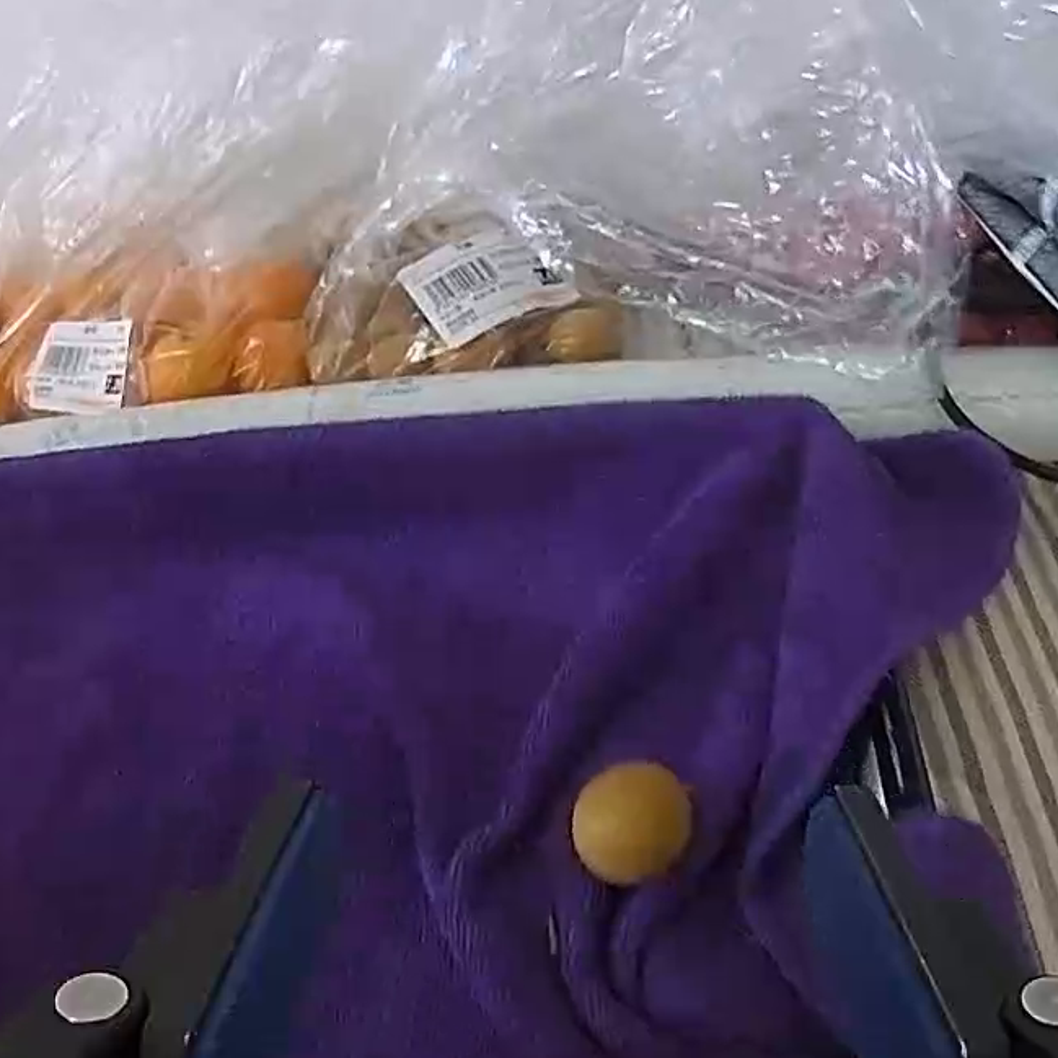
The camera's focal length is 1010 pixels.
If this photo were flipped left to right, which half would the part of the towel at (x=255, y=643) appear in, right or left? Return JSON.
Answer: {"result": "right"}
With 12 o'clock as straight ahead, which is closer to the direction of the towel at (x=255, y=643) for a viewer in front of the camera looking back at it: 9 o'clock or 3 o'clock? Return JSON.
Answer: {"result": "3 o'clock"}
